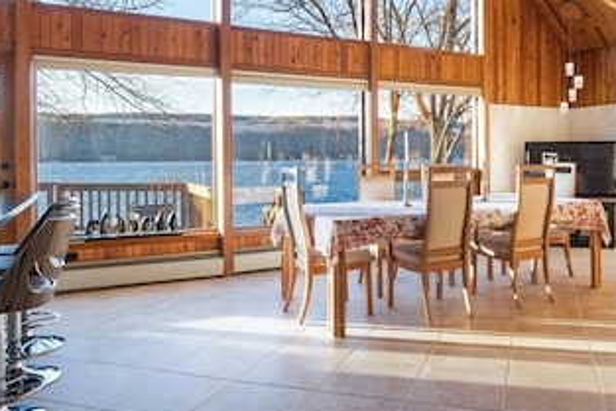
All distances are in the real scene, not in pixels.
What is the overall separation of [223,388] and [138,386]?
405 millimetres

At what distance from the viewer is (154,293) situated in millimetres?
4774

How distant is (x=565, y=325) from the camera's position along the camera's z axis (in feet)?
10.9

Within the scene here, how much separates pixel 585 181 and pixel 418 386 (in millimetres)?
5104

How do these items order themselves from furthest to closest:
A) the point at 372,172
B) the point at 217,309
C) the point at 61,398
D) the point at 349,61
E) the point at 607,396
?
the point at 349,61 → the point at 372,172 → the point at 217,309 → the point at 61,398 → the point at 607,396

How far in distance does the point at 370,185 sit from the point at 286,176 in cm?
110

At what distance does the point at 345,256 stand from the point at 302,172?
2636 millimetres

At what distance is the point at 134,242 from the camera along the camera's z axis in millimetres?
5246

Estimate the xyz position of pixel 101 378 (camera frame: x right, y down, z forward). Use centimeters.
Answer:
(-96, 82, 294)

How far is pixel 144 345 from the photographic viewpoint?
3431 millimetres

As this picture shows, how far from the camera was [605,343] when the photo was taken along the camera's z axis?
297cm

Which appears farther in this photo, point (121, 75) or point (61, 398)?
point (121, 75)

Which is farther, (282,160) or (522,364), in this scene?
(282,160)

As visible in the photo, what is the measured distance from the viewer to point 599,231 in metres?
4.06

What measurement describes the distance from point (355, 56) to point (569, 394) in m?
4.40

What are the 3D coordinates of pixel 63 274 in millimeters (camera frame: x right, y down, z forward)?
(-1911, 532, 4913)

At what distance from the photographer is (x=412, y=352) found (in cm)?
304

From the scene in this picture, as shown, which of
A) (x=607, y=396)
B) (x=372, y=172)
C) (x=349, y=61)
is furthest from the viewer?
(x=349, y=61)

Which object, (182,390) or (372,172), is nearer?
(182,390)

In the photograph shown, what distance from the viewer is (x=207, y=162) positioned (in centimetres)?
557

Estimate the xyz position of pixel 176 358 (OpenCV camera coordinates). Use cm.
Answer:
(-66, 80, 316)

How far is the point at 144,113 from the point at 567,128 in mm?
5232

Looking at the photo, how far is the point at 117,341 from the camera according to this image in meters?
3.54
